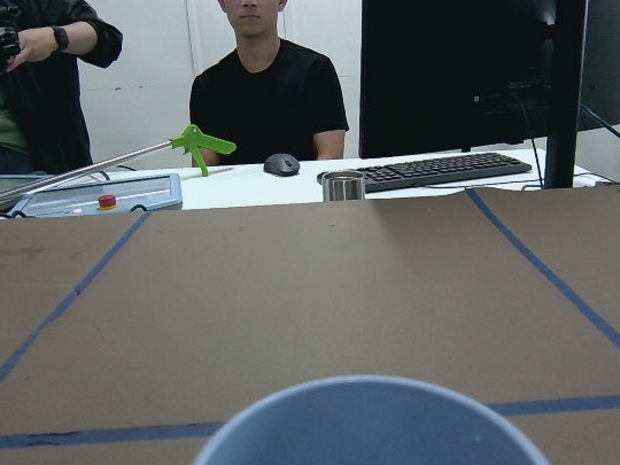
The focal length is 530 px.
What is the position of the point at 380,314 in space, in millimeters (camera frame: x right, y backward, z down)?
(53, -396, 61)

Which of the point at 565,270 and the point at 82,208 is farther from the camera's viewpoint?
the point at 82,208

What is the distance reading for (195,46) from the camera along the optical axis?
2.447m

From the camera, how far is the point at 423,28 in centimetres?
67.6

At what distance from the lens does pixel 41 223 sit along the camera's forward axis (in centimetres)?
64.5

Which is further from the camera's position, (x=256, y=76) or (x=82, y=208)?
(x=256, y=76)

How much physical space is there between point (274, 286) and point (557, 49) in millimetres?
526

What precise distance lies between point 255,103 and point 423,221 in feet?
3.385

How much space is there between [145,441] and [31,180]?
3.405 ft

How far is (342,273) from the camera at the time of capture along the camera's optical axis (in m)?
0.466

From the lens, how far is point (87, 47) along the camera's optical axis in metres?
1.645

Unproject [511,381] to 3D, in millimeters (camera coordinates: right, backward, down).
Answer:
(118, -310, 88)

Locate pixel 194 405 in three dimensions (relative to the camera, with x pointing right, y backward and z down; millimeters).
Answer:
(-66, -309, 100)

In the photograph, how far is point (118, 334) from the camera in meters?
0.391

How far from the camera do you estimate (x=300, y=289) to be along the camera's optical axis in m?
0.442

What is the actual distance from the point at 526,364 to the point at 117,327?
0.939 feet

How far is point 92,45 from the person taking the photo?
165.6cm

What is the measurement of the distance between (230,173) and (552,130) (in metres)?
0.755

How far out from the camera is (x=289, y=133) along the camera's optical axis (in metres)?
1.510

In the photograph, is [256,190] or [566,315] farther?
[256,190]

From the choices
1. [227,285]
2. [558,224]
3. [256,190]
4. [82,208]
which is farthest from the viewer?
[256,190]

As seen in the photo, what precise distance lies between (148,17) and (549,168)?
2.154 metres

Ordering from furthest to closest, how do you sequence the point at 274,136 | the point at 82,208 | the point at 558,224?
the point at 274,136
the point at 82,208
the point at 558,224
